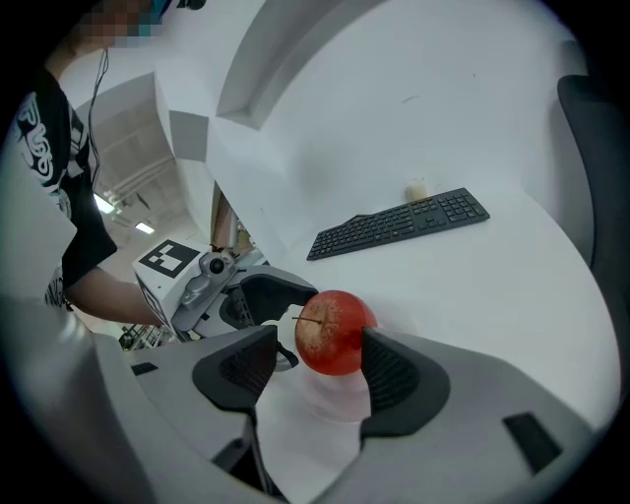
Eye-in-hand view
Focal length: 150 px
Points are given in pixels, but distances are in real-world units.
est. distance pixel [310, 214] to pixel [375, 244]:
49 cm
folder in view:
no
pixel [388, 347] depth from viewpoint:
6 cm
d_depth(pixel [329, 231], the apple at [335, 333]):
38 cm
